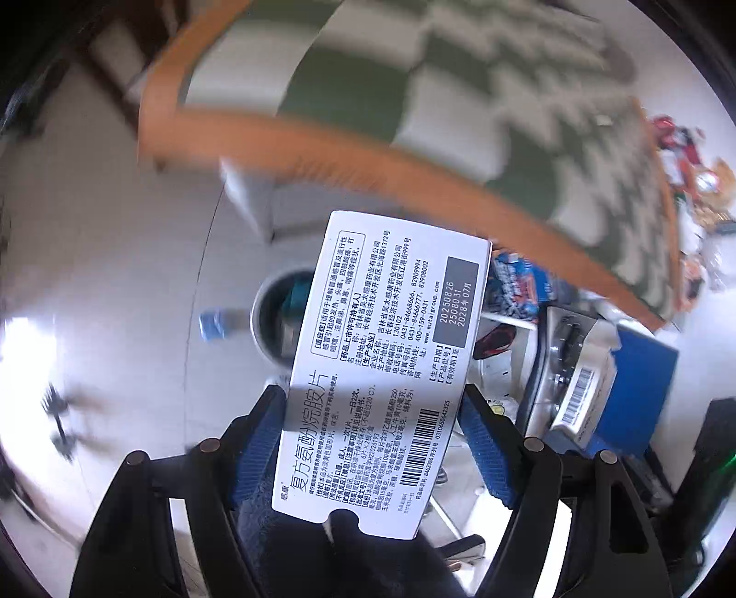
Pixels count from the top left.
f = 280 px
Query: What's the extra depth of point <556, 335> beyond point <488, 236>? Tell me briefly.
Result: About 38.4 cm.
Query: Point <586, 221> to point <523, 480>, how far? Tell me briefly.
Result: About 26.2 cm, straight-line.
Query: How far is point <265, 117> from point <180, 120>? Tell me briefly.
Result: I get 5.9 cm.
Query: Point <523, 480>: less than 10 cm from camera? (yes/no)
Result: Yes.
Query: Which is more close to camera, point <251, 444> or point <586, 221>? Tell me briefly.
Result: Point <251, 444> is the nearer one.
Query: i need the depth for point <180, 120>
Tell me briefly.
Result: Estimated at 11.6 cm.
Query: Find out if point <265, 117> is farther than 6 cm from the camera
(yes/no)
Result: Yes.
